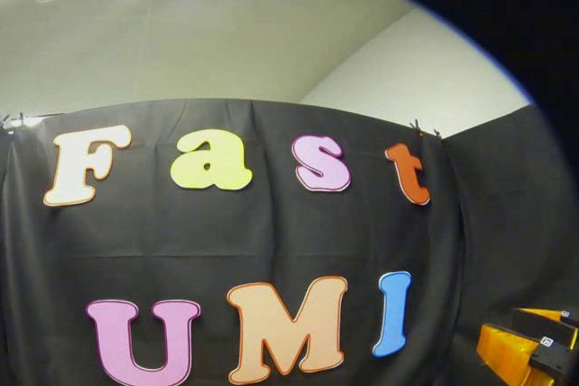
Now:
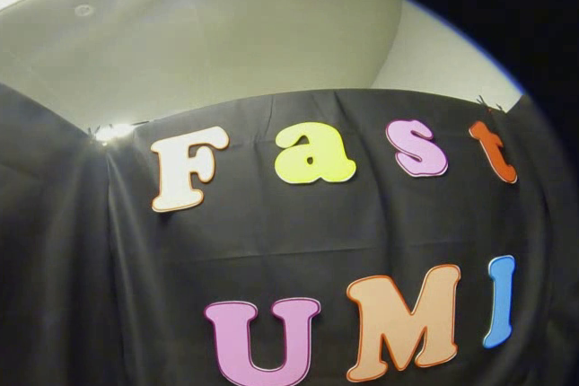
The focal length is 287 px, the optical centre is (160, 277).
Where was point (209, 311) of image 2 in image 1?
[91, 308]
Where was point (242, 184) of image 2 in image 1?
[136, 184]
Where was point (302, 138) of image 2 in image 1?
[204, 144]
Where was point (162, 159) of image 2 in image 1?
[62, 153]
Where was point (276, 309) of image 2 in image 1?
[156, 310]
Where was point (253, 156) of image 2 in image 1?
[152, 158]
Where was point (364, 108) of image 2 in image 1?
[276, 121]
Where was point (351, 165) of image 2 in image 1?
[247, 174]
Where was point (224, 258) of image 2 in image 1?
[107, 256]
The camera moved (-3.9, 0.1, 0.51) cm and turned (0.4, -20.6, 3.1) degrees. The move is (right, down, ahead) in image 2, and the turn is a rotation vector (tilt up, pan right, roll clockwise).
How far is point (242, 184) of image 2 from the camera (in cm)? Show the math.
Match in image 1: (136, 184)
Lens distortion: too large to triangulate
Estimated depth ≈ 68.2 cm
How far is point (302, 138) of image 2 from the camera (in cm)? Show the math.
Match in image 1: (204, 144)
Lens distortion: too large to triangulate
Estimated depth ≈ 62.4 cm
